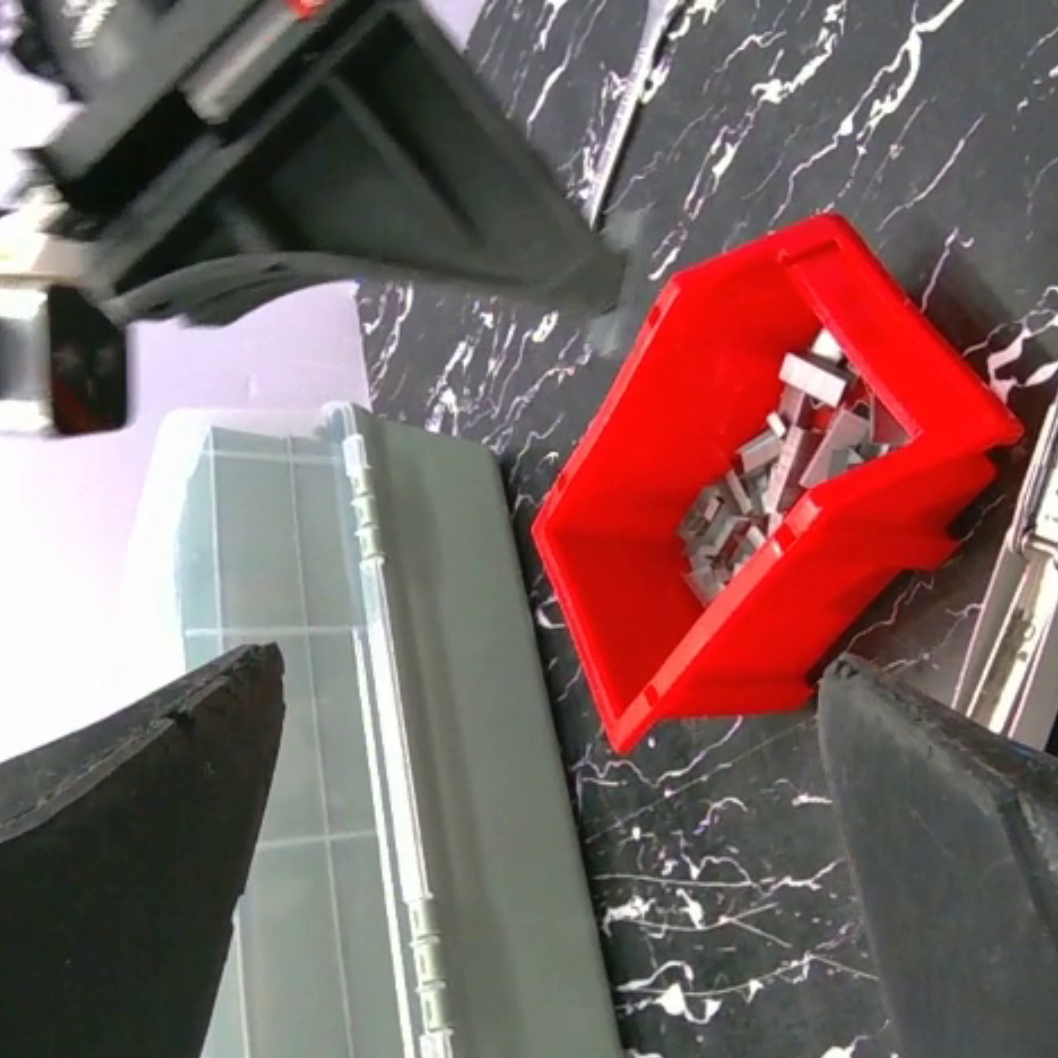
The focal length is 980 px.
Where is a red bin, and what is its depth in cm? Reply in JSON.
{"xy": [683, 656], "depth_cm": 34.4}
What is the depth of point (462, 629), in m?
0.559
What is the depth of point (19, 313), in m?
0.246
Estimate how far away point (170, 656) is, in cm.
49.2
